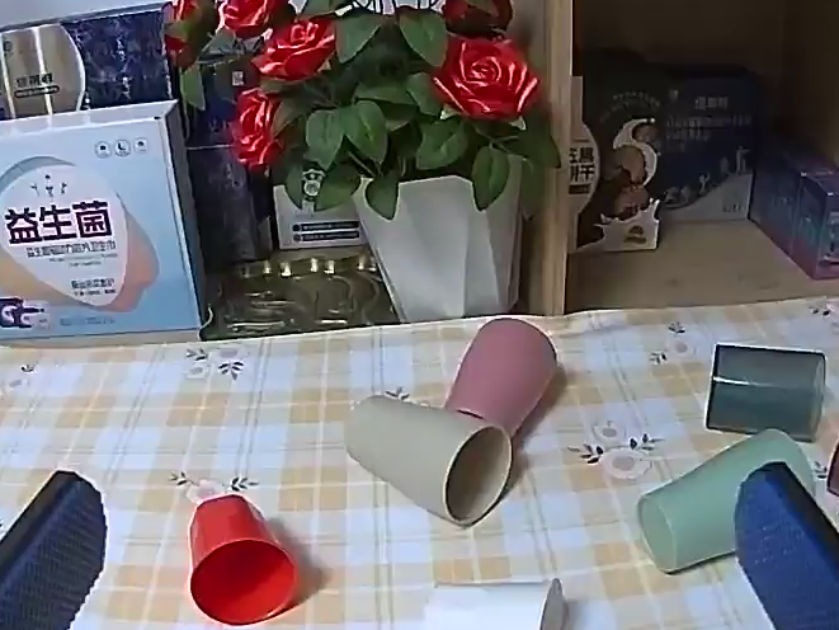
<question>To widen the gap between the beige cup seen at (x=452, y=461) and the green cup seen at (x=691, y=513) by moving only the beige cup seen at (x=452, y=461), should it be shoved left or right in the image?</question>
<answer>left</answer>
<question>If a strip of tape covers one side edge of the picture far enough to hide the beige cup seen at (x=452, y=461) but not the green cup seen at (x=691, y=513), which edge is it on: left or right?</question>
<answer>left</answer>
